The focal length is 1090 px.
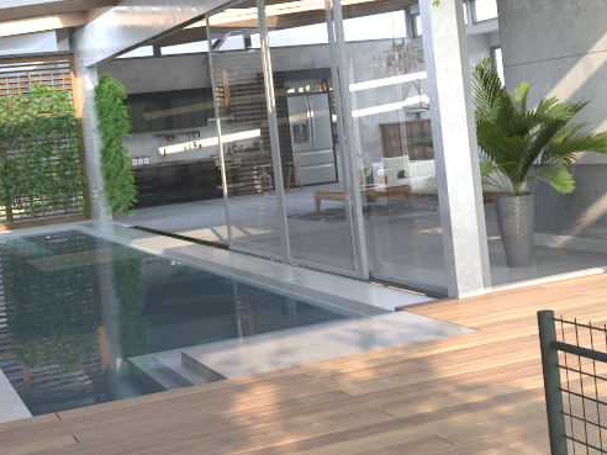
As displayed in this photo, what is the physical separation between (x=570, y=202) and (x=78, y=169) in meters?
13.6

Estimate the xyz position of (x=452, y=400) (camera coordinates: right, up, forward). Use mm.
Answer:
(689, -795, 5144)

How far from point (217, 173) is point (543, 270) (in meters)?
14.7

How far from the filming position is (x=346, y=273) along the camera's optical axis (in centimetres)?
959

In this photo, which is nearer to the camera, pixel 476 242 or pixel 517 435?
pixel 517 435

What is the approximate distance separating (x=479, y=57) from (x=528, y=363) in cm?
286

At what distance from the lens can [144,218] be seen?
18.9 meters

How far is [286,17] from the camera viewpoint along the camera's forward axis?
10.1 metres

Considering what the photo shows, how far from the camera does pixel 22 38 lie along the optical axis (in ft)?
64.4

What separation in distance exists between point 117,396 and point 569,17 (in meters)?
4.34

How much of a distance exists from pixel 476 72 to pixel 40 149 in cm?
1330

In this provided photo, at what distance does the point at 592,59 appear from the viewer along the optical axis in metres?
8.18

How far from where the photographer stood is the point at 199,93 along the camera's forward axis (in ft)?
73.3

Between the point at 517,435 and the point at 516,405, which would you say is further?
the point at 516,405

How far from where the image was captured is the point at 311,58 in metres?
9.69

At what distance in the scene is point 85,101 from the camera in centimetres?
1952

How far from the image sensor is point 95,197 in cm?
1970

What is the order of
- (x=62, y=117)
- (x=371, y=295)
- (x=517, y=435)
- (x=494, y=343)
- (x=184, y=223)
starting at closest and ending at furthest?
(x=517, y=435)
(x=494, y=343)
(x=371, y=295)
(x=184, y=223)
(x=62, y=117)

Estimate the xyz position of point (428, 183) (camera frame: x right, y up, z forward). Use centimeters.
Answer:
(93, 33, 816)

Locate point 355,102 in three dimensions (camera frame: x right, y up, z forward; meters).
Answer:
(0.44, 1.05, 9.16)

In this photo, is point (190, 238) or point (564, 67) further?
point (190, 238)

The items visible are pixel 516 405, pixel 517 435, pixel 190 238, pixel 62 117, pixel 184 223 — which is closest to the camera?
pixel 517 435

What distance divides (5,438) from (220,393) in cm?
108
